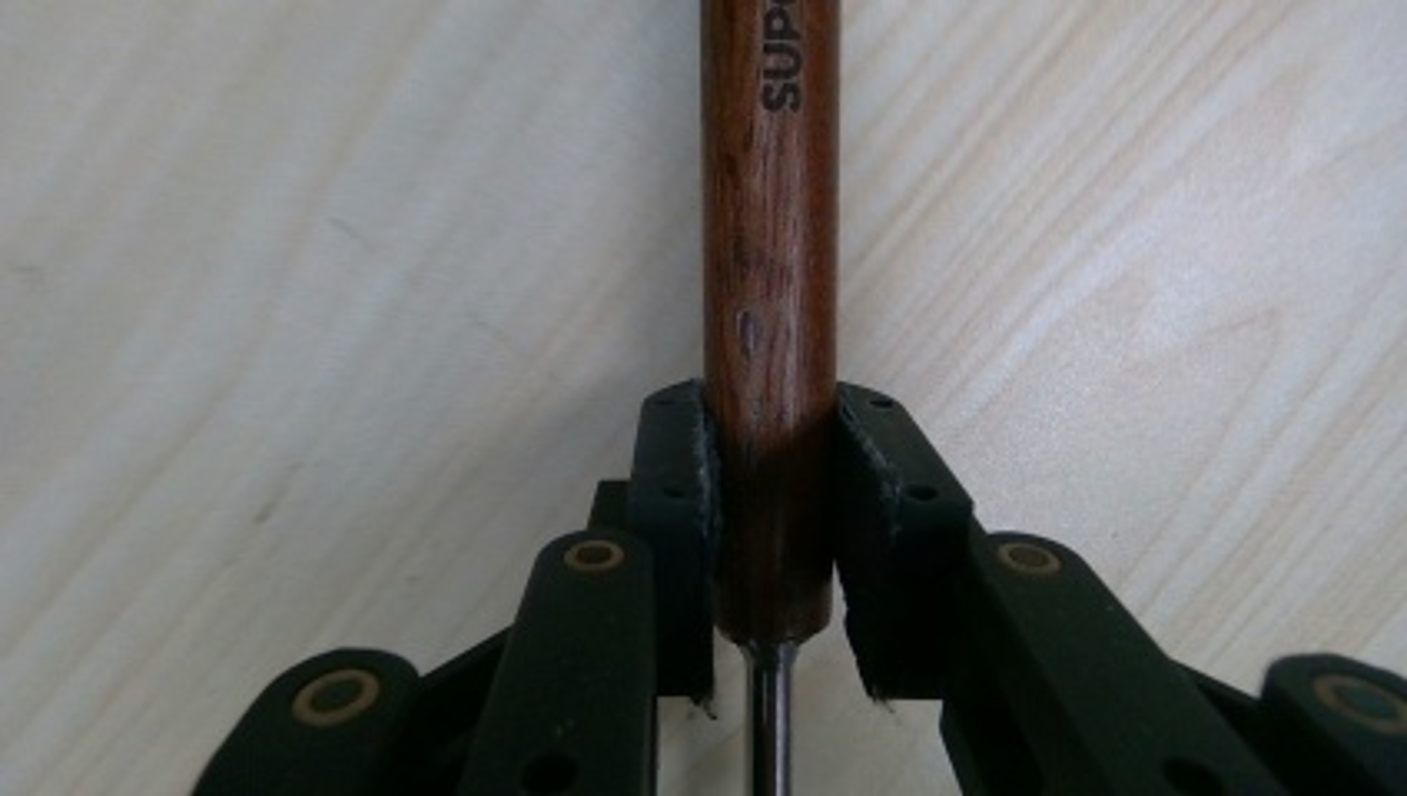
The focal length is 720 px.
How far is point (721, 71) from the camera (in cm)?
7.9
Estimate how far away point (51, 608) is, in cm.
11.9
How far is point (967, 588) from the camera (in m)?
0.072
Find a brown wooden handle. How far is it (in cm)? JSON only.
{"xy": [768, 247], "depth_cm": 8.1}
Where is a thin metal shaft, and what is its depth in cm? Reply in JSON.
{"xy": [768, 714], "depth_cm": 8.8}
